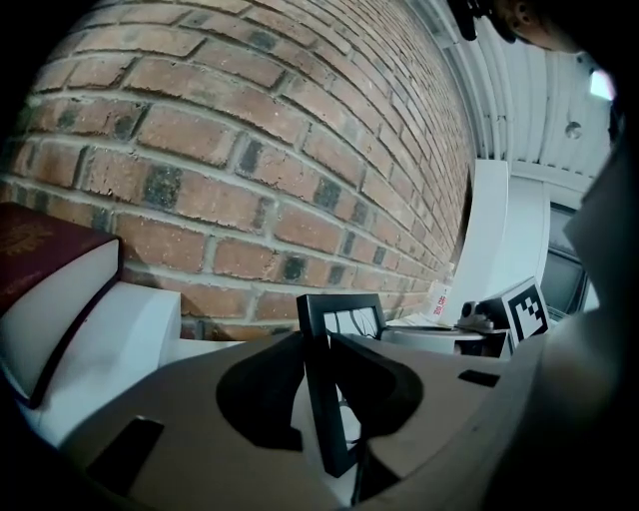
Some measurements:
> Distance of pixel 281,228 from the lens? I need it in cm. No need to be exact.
19 centimeters or so.
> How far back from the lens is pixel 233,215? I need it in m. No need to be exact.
Looks like 0.15 meters.
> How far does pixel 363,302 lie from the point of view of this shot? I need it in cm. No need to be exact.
Close to 14 centimeters.
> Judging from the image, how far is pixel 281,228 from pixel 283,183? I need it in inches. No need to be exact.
Estimated: 2 inches.
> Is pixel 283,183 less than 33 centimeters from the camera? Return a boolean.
true
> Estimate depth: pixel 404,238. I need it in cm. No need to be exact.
Around 37 centimeters.
